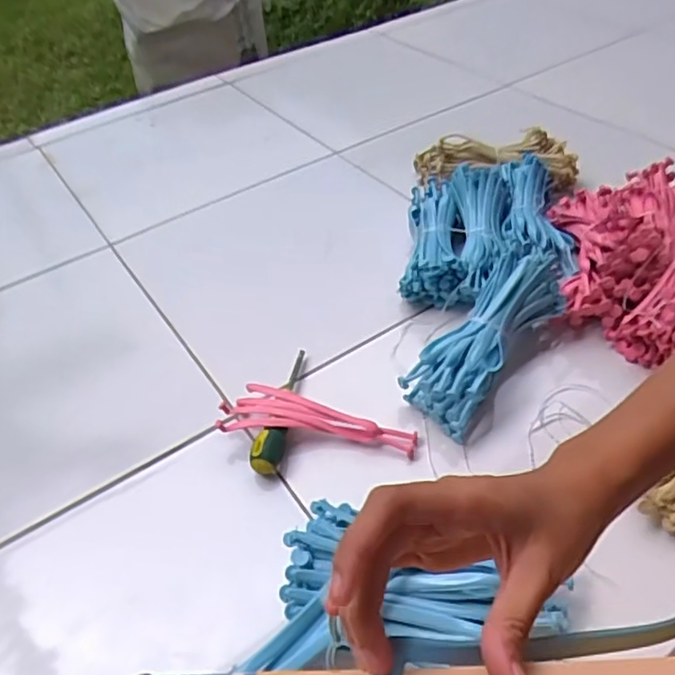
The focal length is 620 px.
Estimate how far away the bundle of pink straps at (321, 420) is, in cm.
62.4
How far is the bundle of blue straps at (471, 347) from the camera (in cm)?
63.9
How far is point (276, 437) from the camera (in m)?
0.625
